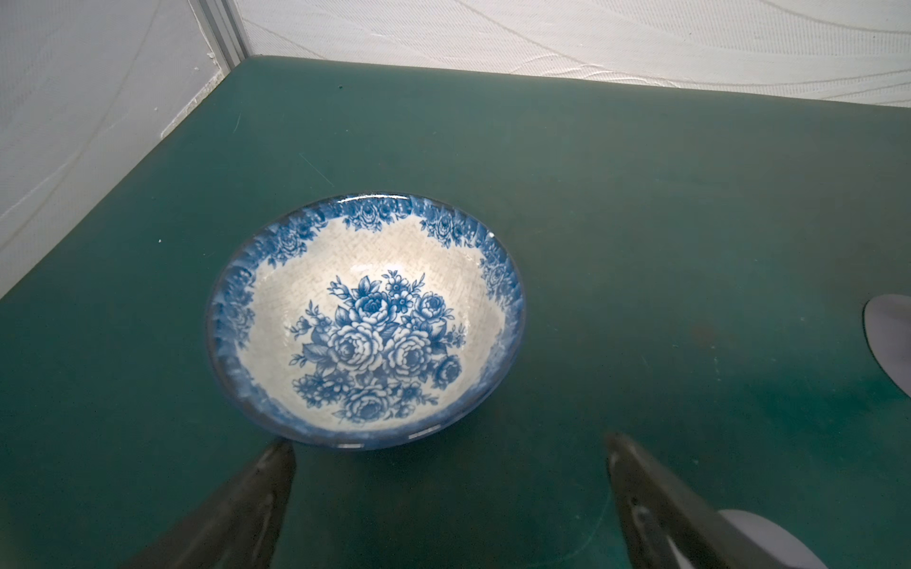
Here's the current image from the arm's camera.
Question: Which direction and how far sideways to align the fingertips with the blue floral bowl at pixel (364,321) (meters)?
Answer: 0.046 m left

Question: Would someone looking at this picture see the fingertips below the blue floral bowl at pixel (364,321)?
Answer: Yes

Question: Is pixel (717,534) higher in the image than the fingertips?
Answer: No

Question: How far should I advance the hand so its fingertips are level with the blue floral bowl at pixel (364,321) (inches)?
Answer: Around 3.1 in

